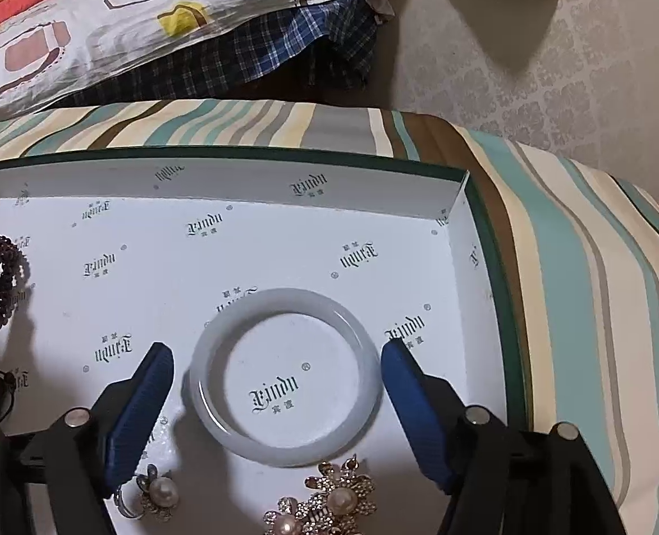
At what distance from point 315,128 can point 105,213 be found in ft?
0.505

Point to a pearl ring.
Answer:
[156,490]

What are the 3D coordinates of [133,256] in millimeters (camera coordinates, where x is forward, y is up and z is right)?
(150, 5, -95)

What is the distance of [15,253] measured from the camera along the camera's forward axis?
0.452 feet

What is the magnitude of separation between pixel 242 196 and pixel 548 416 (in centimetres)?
18.5

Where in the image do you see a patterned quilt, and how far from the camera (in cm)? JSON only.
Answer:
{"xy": [61, 28], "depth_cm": 35.7}

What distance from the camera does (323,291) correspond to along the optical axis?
0.148m

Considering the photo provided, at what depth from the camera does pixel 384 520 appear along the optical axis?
99 millimetres

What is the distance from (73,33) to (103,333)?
58.9 cm

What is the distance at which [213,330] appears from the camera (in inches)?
5.23

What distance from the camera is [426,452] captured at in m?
0.077

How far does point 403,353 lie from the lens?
107mm

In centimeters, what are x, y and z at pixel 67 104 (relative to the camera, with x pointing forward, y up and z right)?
(36.9, 25.5, -39.0)

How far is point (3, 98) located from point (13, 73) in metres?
0.065

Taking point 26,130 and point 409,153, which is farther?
point 26,130

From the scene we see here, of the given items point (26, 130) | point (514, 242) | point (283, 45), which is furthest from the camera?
point (283, 45)

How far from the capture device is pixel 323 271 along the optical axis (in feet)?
0.506

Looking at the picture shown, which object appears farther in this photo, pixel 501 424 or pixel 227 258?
pixel 227 258

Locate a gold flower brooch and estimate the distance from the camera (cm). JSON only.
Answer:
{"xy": [325, 521], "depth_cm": 8.6}

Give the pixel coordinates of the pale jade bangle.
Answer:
[285, 378]

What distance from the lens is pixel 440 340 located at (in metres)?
0.140
